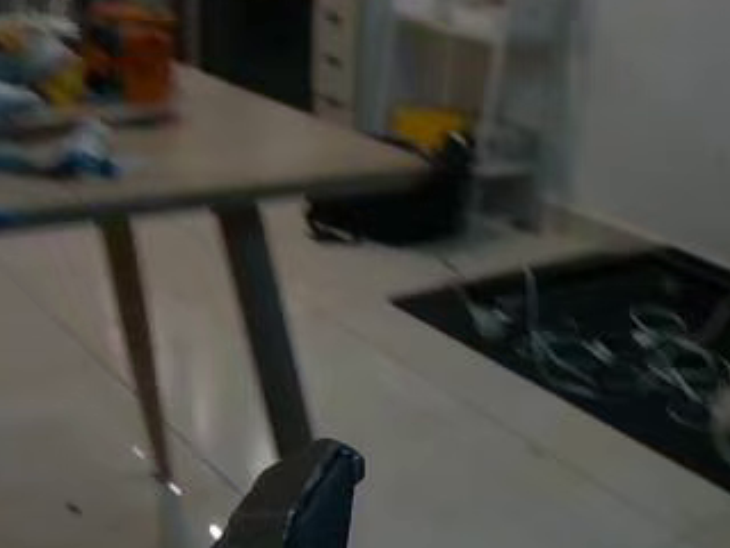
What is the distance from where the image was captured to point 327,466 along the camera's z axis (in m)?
0.100

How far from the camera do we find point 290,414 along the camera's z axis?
88.0 cm

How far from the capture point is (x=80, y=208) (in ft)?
2.157

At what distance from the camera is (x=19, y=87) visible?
947 mm

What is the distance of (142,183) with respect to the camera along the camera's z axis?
2.327 ft

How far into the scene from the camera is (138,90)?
96.6 centimetres

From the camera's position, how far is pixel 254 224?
81.1cm

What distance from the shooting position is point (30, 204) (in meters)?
0.647
